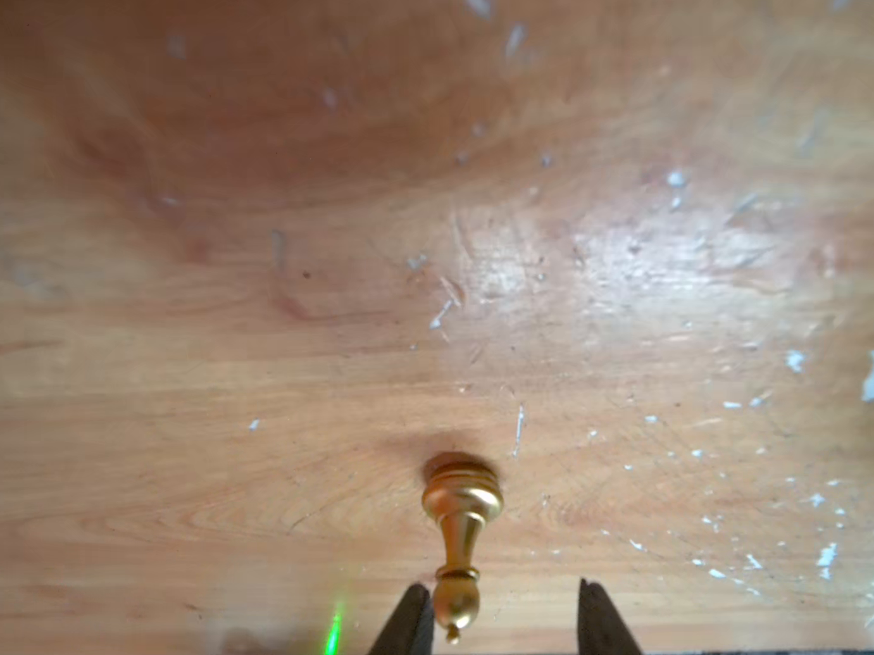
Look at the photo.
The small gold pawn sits 41 millimetres from the gripper's fingertips.
